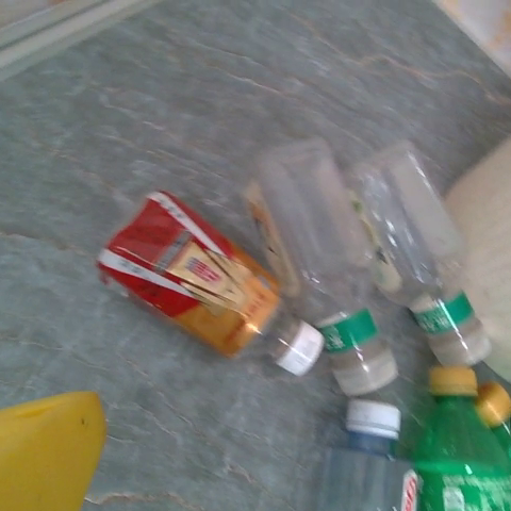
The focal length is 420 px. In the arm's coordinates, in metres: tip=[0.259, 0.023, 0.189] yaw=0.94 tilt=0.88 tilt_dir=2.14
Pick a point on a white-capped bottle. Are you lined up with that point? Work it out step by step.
White-capped bottle: pixel (317, 249)
Spot straight below the gripper: (186, 411)
Gap right in the picture ≈ 0.062 m
Gap up in the picture ≈ 0.093 m
Picture right, in the arm's axes = (cos(yaw), sin(yaw)) = (cos(0.94), sin(0.94)) = (0.590, 0.808)
Picture up, in the arm's axes = (-sin(yaw), cos(yaw)) = (-0.808, 0.590)
Move = gap right × picture right + gap up × picture up = 0.062 × (0.590, 0.808) + 0.093 × (-0.808, 0.590) = (-0.039, 0.105) m
New position = tip + move = (0.259, 0.023) + (-0.039, 0.105) = (0.220, 0.128) m
Length of the move = √((-0.039)² + 0.105²) = 0.112 m
Lined up (within 0.02 m)? 0.112 ≥ 0.02, so no
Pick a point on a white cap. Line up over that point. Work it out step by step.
White cap: pixel (374, 417)
Spot straight below the gripper: (186, 411)
Gap right in the picture ≈ 0.102 m
Gap up in the picture ≈ -0.005 m
Picture right, in the arm's axes = (cos(yaw), sin(yaw)) = (cos(0.94), sin(0.94)) = (0.590, 0.808)
Picture up, in the arm's axes = (-sin(yaw), cos(yaw)) = (-0.808, 0.590)
Move = gap right × picture right + gap up × picture up = 0.102 × (0.590, 0.808) + (-0.005) × (-0.808, 0.590) = (0.064, 0.079) m
New position = tip + move = (0.259, 0.023) + (0.064, 0.079) = (0.323, 0.102) m
Length of the move = √(0.064² + 0.079²) = 0.102 m
Lined up before moving (within 0.02 m)? 0.102 ≥ 0.02, so no
